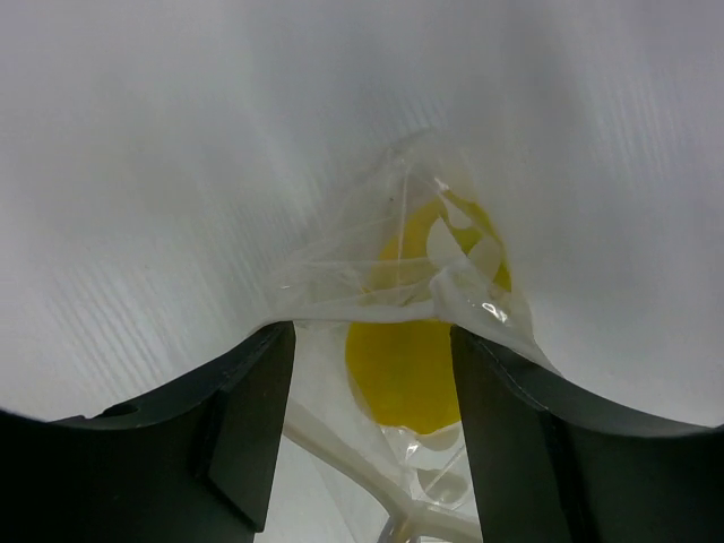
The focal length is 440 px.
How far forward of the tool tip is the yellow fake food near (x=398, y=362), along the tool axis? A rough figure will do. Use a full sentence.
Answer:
Projected onto the approach axis, the distance from the fingertips to the yellow fake food near (x=398, y=362) comes to 1 cm.
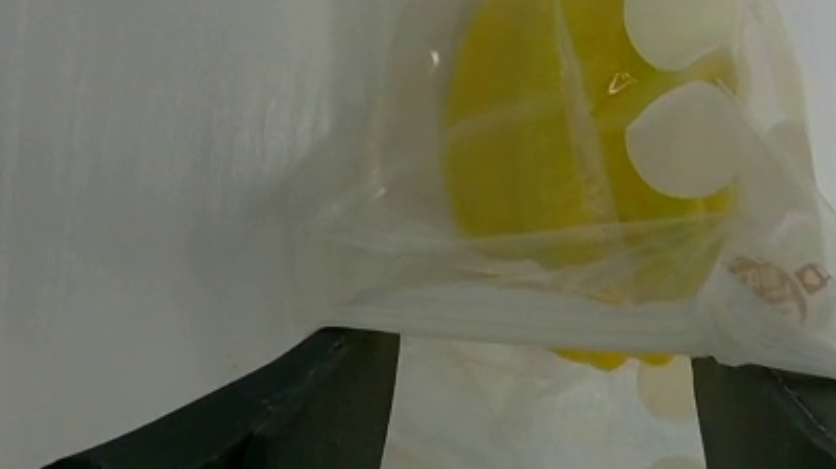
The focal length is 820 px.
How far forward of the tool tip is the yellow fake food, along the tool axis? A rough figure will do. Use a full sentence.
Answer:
Projected onto the approach axis, the distance from the fingertips to the yellow fake food comes to 4 cm.
